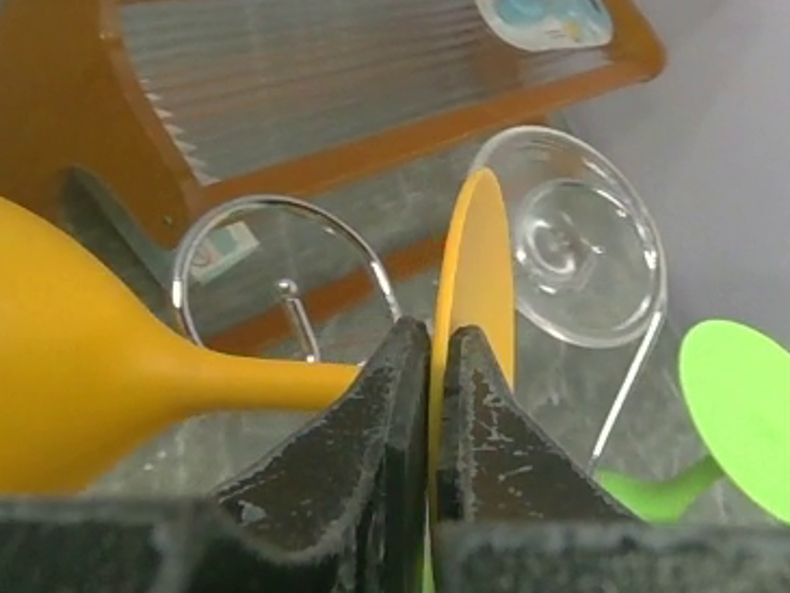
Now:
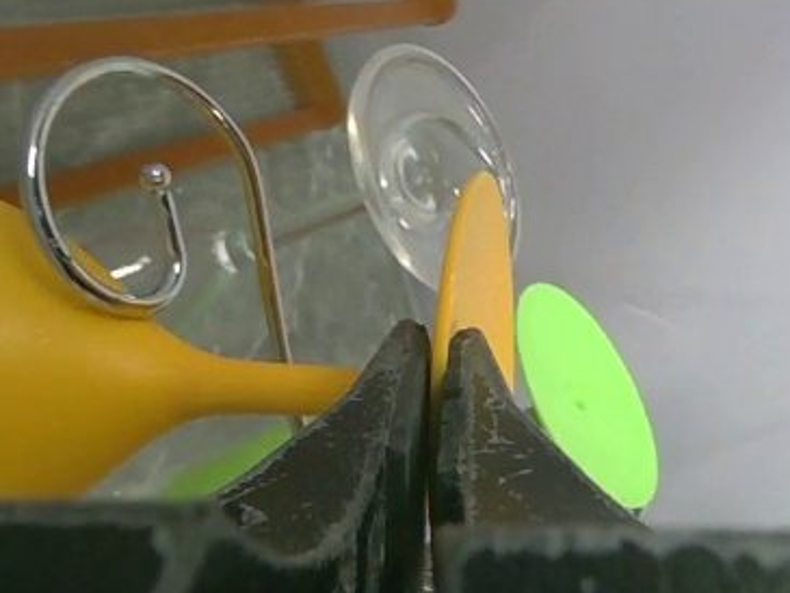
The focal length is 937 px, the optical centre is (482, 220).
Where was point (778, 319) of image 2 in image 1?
out of view
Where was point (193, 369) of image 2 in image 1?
moved
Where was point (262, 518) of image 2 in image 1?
on the gripper
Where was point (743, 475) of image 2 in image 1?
out of view
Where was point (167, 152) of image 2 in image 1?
[419, 250]
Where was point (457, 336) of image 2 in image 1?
on the gripper
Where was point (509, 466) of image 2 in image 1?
on the gripper
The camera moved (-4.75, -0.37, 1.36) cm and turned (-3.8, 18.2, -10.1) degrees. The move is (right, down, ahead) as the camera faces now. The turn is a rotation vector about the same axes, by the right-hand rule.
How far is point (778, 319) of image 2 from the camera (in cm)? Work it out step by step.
Match in image 1: out of view, so can't triangulate
Depth ≈ 81.1 cm
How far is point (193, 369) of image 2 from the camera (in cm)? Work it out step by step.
Match in image 1: it moved, so can't triangulate
Depth ≈ 15.1 cm
